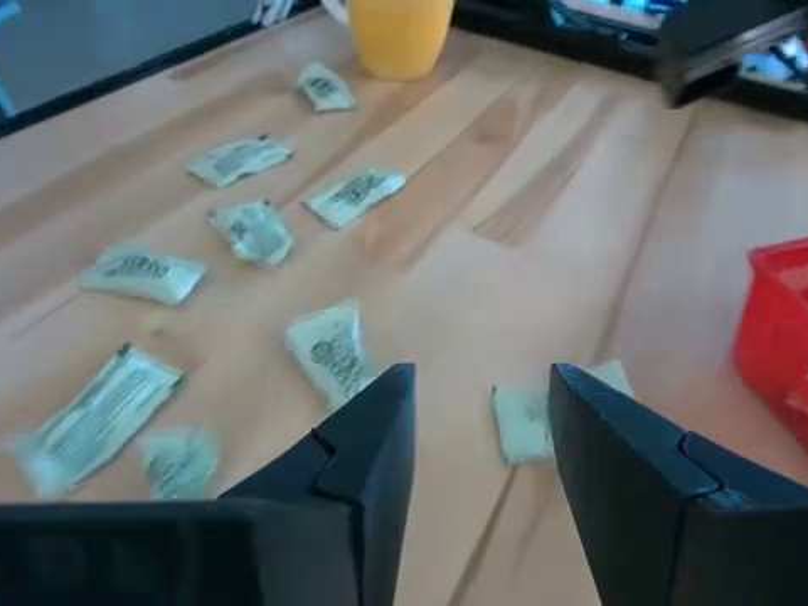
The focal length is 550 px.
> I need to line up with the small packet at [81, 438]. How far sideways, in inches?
left: 5.5 inches
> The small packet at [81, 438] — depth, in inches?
7.6 inches
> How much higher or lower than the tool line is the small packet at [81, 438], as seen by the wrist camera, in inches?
down: 2.3 inches
